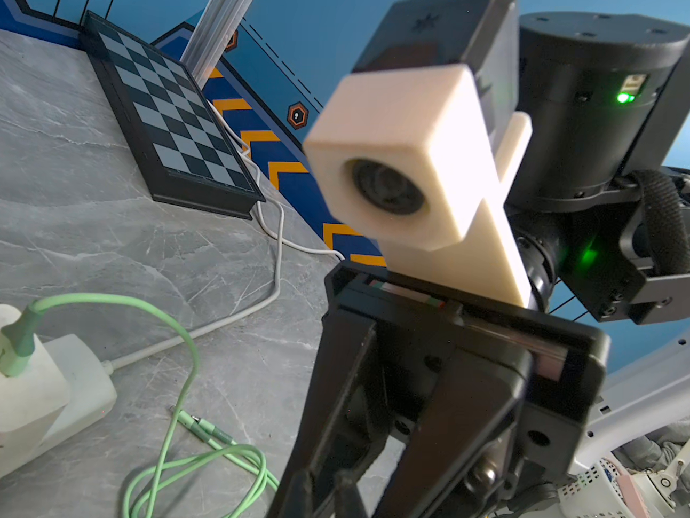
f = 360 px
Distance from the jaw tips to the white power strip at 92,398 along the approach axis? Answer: Around 10.4 cm to go.
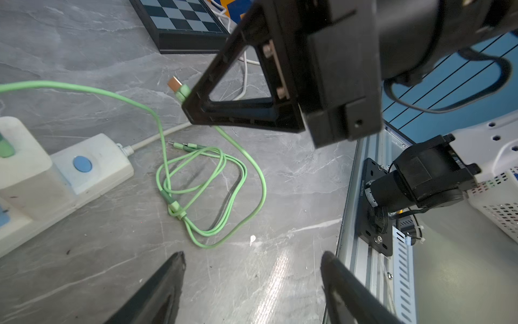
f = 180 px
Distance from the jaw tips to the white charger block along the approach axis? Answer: Around 5.0 cm to go.
